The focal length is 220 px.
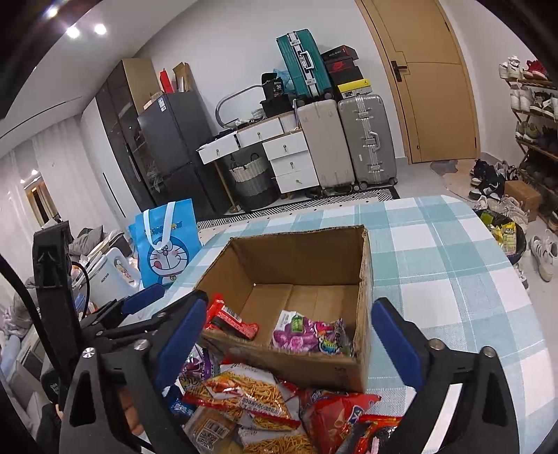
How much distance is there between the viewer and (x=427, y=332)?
0.197 m

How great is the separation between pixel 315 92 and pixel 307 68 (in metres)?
0.212

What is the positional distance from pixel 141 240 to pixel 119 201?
3.059m

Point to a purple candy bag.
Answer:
(306,334)

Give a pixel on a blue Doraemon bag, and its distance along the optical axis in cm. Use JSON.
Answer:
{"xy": [166, 241], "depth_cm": 56.0}

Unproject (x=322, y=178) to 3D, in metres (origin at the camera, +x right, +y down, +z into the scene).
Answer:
(0.272, -0.528, 1.702)

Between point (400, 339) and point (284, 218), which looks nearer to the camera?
point (400, 339)

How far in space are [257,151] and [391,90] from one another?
1.543m

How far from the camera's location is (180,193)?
208.4 centimetres

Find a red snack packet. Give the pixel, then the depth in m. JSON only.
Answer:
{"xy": [226, 316], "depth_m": 0.253}

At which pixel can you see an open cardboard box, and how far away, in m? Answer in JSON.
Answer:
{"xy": [279, 255], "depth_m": 0.301}

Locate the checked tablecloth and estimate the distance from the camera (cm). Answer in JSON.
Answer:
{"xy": [446, 265], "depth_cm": 25.9}

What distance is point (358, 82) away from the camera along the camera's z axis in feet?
4.105

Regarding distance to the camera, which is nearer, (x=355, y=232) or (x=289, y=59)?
(x=355, y=232)

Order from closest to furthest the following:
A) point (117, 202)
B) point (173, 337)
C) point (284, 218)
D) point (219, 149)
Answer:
point (173, 337) → point (284, 218) → point (219, 149) → point (117, 202)

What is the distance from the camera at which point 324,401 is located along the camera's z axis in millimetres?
130

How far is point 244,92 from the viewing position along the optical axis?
171.0 centimetres

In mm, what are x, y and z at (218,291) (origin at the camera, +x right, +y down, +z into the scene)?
(-96, 67, 276)

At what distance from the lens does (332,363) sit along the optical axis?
0.124 meters

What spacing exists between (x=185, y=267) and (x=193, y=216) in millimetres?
162

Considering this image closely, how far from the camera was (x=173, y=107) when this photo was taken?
1561 millimetres

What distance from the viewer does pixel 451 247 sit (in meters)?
0.282
